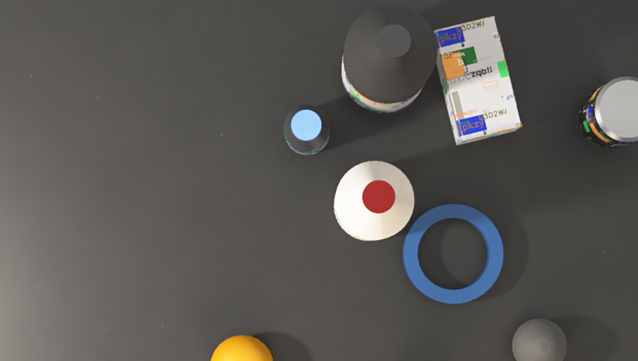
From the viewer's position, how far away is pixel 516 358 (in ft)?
6.244

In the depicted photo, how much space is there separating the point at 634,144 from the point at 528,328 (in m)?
0.232

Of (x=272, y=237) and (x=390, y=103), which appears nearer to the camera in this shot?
(x=390, y=103)

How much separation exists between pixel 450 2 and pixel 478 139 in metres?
0.152

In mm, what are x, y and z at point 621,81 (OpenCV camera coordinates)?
(303, -99, 1826)

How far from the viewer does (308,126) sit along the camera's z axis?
1.810 m

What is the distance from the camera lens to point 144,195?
1.944 meters

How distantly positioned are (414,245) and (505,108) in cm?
17.5

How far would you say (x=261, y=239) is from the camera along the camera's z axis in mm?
1942

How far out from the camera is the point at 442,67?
1892 mm

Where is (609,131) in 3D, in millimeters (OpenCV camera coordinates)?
(291, -49, 1825)

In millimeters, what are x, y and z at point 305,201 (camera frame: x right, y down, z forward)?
(-15, 23, 1943)

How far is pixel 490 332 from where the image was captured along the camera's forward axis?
1938 millimetres

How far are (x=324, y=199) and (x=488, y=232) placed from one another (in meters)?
0.178

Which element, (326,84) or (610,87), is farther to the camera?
(326,84)

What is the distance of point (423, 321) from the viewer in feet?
6.360

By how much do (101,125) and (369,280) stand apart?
12.96 inches

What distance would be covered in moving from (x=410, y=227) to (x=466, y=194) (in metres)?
0.070

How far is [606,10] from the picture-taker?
1.951m

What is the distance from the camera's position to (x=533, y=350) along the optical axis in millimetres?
1882
